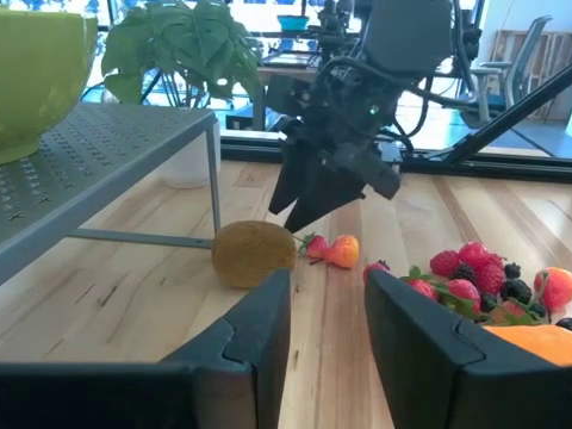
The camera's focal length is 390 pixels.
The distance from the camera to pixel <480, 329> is 68mm.
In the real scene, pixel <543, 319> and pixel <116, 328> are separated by 328mm, point to point.
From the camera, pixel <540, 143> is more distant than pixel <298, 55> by 727mm.
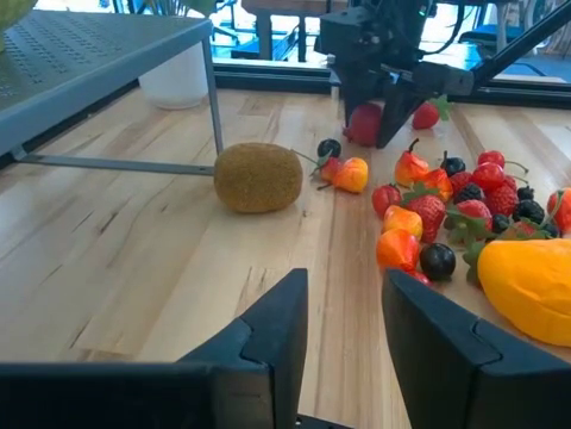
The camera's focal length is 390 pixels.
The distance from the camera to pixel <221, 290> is 252mm.
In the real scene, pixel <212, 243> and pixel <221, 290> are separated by 50mm, point to point.
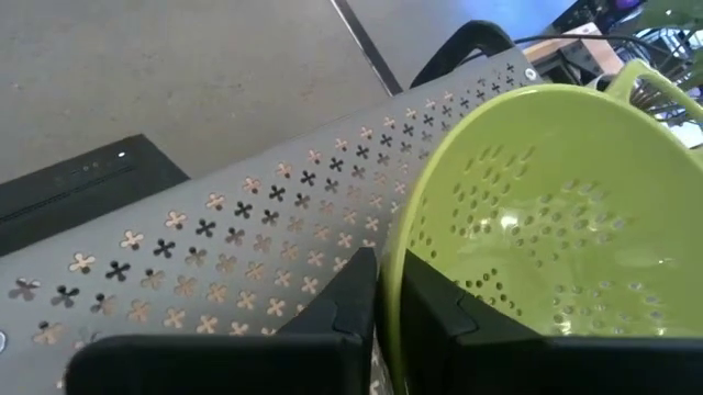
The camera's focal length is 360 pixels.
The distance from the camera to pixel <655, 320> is 152mm.
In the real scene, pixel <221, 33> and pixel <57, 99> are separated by 554mm, point to point.
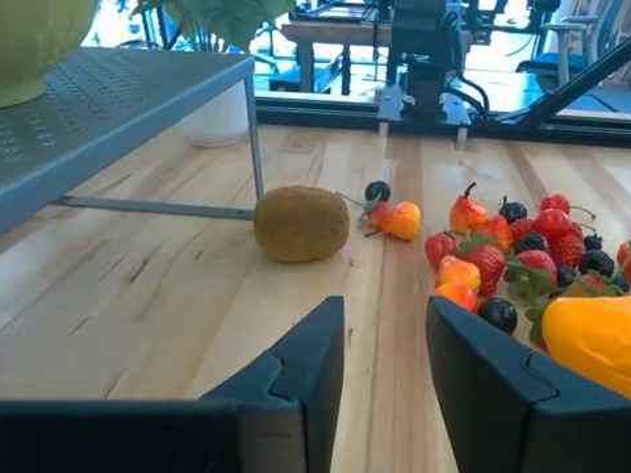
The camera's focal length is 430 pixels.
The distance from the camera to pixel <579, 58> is 2545mm.
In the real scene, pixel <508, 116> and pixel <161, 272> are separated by 494mm, point to point.
